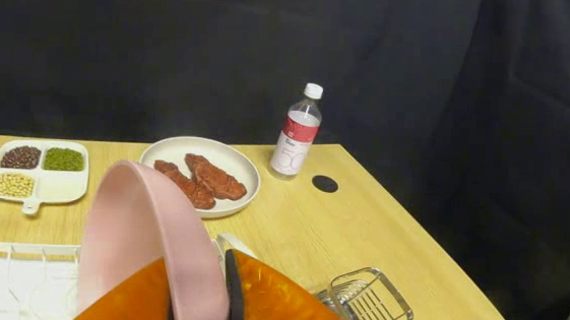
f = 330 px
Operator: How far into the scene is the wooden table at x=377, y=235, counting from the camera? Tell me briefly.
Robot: It's roughly 53.6 centimeters from the lens.
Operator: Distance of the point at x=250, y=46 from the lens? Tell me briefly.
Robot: It's about 61.7 centimeters away.
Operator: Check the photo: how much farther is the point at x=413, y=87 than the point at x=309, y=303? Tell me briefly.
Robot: Looks like 72.1 centimeters.
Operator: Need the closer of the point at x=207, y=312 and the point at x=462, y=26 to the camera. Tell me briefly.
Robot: Going with the point at x=207, y=312.
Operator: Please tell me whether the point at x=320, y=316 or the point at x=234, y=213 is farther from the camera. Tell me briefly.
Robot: My answer is the point at x=234, y=213.
